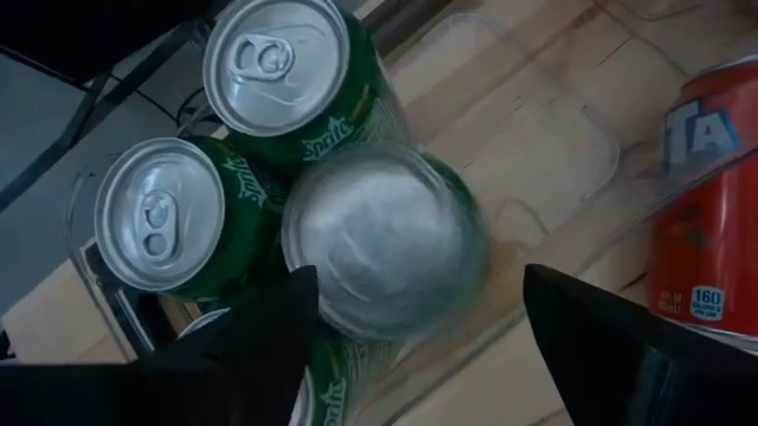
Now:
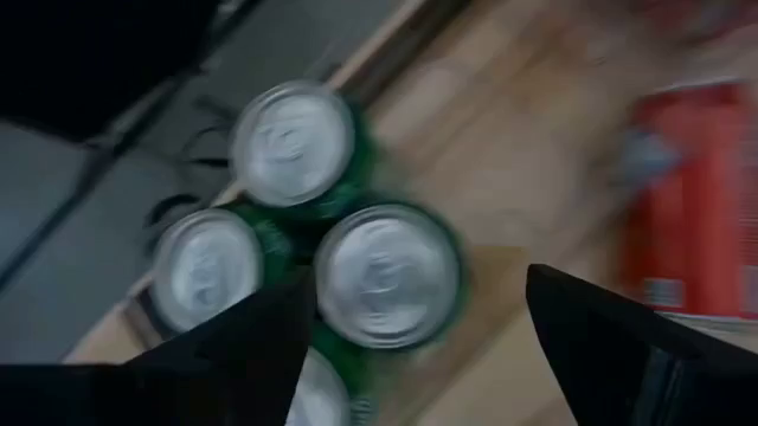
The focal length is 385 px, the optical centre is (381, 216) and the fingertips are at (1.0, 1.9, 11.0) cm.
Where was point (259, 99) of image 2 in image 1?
[244, 2]
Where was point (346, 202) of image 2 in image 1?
[334, 144]
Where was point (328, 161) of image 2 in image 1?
[318, 87]
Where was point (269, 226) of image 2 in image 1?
[240, 166]
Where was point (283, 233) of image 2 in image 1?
[256, 176]
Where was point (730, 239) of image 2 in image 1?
out of view
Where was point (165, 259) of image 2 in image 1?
[110, 195]
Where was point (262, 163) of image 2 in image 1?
[237, 83]
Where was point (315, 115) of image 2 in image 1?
[309, 27]
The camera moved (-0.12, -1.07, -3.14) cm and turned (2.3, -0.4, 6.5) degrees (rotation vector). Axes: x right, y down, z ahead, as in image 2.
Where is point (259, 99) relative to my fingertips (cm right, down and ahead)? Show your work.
In image 1: (244, 2)
Lens distortion: small
Without the rotation = (244, 2) rotated by (-2.3, 0.4, -6.5) degrees = (228, 38)
Disparity in y = 38 - 99 = -61 px
Pixels from centre = 38 - 216 = -178 px
Depth = (focal length · move down - pixels from centre · move ahead) / disparity = (385 · (-1.07) - (-178) · (-3.14)) / (-61) = (-411.95 - 558.92) / (-61) = -970.87 / (-61) = 15.9 cm
Right of the camera = (x - centre x) · depth / focal length = (259 - 381) · 15.9 / 385 = -5.0 cm
Down from the camera = (y - centre y) · depth / focal length = (99 - 216) · 15.9 / 385 = -4.8 cm
From the fingertips = (right, down, depth) - fingertips = (-5.0, -4.8, 15.9) - (1.0, 1.9, 11.0) = (-6.0, -6.7, 4.9) cm
Between the fingers? no
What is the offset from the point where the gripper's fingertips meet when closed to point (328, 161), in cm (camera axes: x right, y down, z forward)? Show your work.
In image 1: (318, 87)
Lens distortion: small
Without the rotation = (318, 87) rotated by (-2.3, 0.4, -6.5) degrees = (308, 112)
Disparity in y = 112 - 161 = -49 px
Pixels from centre = 112 - 216 = -104 px
Depth = (focal length · move down - pixels from centre · move ahead) / disparity = (385 · (-1.07) - (-104) · (-3.14)) / (-49) = (-411.95 - 326.56) / (-49) = -738.51 / (-49) = 15.1 cm
Right of the camera = (x - centre x) · depth / focal length = (328 - 381) · 15.1 / 385 = -2.1 cm
Down from the camera = (y - centre y) · depth / focal length = (161 - 216) · 15.1 / 385 = -2.2 cm
From the fingertips = (right, down, depth) - fingertips = (-2.1, -2.2, 15.1) - (1.0, 1.9, 11.0) = (-3.1, -4.1, 4.1) cm
Between the fingers? no
